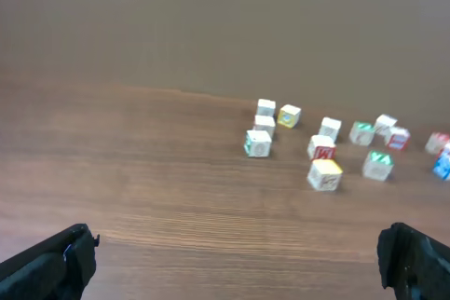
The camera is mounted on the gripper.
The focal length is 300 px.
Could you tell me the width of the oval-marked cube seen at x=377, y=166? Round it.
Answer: 4 cm
